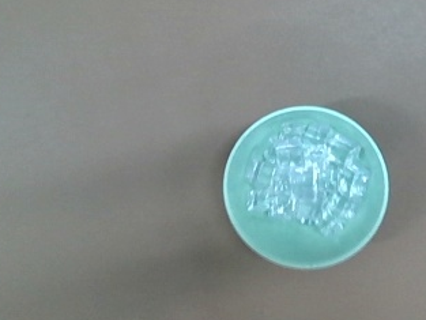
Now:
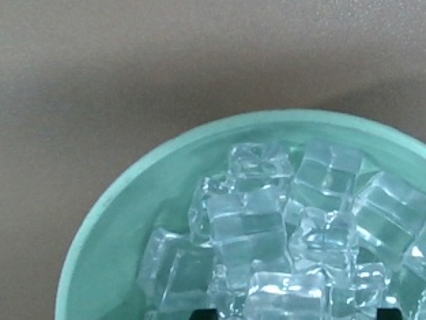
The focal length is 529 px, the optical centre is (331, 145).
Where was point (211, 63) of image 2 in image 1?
[272, 93]
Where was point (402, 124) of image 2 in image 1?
[348, 116]
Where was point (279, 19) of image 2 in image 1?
[299, 76]
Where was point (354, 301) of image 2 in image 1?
[329, 183]
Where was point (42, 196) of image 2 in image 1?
[203, 149]
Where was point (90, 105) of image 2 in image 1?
[224, 111]
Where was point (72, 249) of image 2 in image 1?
[231, 155]
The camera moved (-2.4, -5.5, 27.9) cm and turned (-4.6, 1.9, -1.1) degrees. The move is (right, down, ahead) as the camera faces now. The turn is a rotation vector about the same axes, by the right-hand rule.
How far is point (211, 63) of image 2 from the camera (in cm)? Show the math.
In image 1: (272, 93)
Lens distortion: small
Corrected for the turn = (272, 93) rotated by (4.6, -1.9, 1.1) degrees = (255, 48)
Disparity in x = 255 - 211 = 44 px
Pixels from centre = 255 - 331 = -76 px
Depth = (focal length × move right - pixels from centre × move ahead) / disparity = (529 × (-2.4) - (-76) × 27.9) / 44 = (-1269.6 - (-2120.4)) / 44 = 850.8 / 44 = 19.3 cm
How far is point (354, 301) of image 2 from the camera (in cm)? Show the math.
In image 1: (329, 183)
Lens distortion: small
Corrected for the turn = (329, 183) rotated by (4.6, -1.9, 1.1) degrees = (311, 140)
Disparity in y = 140 - 301 = -161 px
Pixels from centre = 140 - 145 = -5 px
Depth = (focal length × move down - pixels from centre × move ahead) / disparity = (529 × (-5.5) - (-5) × 27.9) / (-161) = (-2909.5 - (-139.5)) / (-161) = -2770 / (-161) = 17.2 cm
